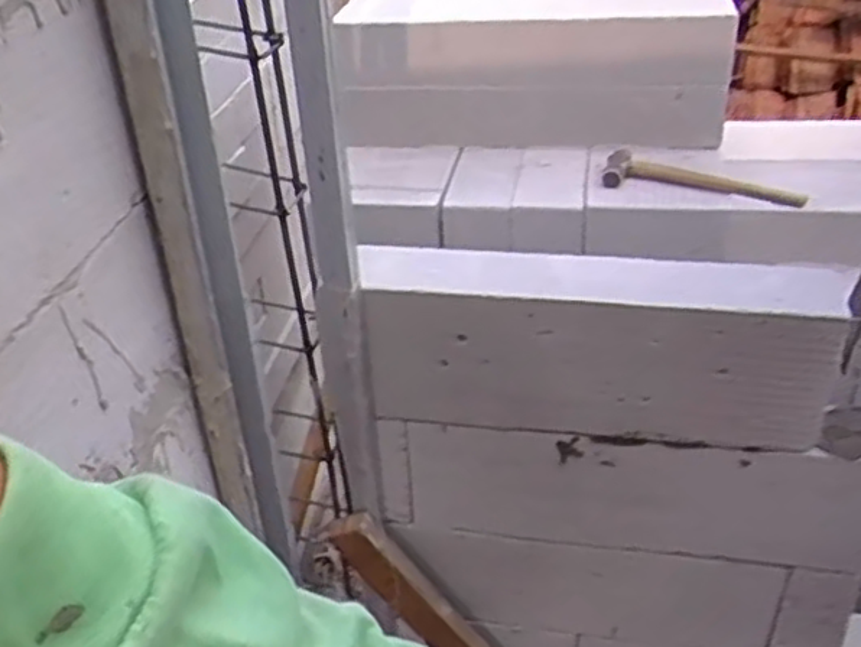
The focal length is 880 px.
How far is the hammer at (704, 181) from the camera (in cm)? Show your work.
Edge pixels: (600, 175), (808, 198)
Actual size across the line of sight ≈ 28.2 cm
Size in the image = √((808 − 600)² + (198 − 175)²) = 209 px
Distance = focal length × actual size ÷ size in the image = 880 × 28.2 ÷ 209 = 118.7 cm
